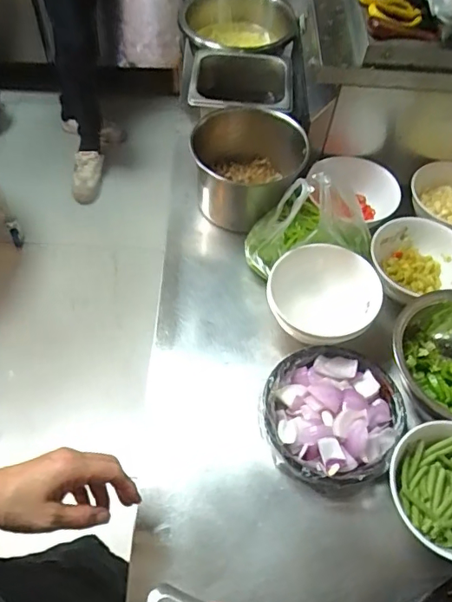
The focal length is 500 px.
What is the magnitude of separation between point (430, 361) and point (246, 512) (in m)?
0.311

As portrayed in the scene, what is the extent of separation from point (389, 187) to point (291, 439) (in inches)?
18.22

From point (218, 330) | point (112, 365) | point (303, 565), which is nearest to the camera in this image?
point (303, 565)

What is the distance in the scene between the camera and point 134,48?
6.766 ft

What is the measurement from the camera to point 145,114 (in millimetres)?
2389

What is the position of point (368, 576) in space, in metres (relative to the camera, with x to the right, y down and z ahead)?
(0.155, 0.300, 0.540)

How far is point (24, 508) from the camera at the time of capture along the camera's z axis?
42.0 cm

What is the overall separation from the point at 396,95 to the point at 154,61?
161.9 centimetres

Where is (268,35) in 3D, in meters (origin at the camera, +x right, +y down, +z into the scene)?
(0.086, -0.539, 1.022)

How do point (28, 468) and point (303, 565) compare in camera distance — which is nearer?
point (28, 468)

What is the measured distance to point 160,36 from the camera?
200.1 centimetres

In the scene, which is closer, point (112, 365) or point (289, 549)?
point (289, 549)

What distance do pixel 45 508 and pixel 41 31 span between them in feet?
6.816

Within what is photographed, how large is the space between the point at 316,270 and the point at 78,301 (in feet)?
4.250

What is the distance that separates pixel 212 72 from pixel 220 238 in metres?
0.386

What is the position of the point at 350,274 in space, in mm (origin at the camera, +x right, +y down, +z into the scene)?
(170, -36, 679)

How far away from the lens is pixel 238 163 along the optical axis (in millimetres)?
903

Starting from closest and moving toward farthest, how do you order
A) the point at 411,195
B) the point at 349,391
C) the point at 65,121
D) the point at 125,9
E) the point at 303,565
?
the point at 303,565, the point at 349,391, the point at 411,195, the point at 125,9, the point at 65,121

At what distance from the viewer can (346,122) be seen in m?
0.774

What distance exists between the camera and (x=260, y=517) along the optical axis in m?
0.575

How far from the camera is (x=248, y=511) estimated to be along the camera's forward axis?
1.896 feet

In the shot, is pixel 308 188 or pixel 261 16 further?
pixel 261 16

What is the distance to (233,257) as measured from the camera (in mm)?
784
